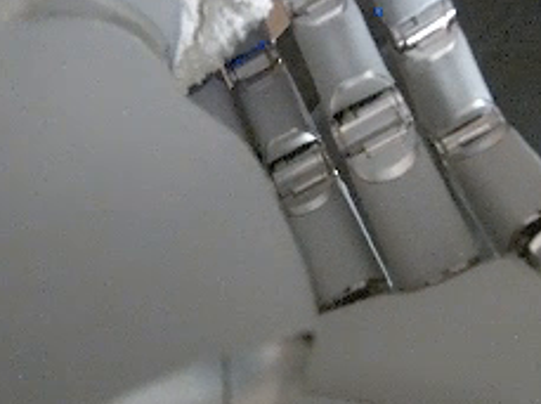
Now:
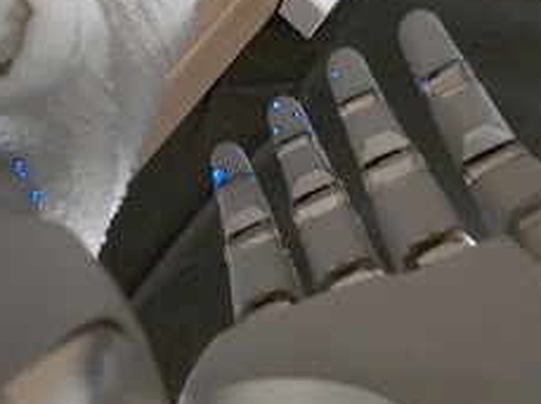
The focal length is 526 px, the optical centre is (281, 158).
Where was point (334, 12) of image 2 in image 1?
out of view
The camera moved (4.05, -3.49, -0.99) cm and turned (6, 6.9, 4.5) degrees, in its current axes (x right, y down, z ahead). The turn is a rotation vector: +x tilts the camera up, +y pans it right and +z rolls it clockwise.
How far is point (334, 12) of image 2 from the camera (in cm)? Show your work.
Match in image 1: out of view, so can't triangulate
Depth ≈ 63.8 cm
